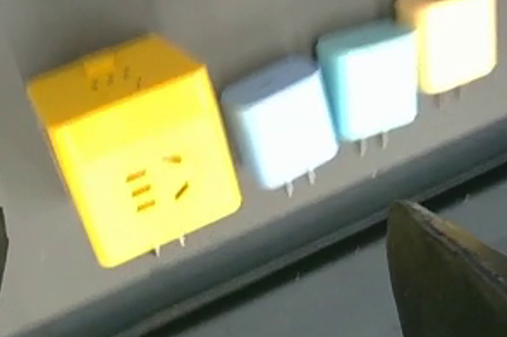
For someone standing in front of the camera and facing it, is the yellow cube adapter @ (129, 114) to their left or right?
right
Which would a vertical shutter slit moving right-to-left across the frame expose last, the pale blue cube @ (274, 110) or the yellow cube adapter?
the yellow cube adapter
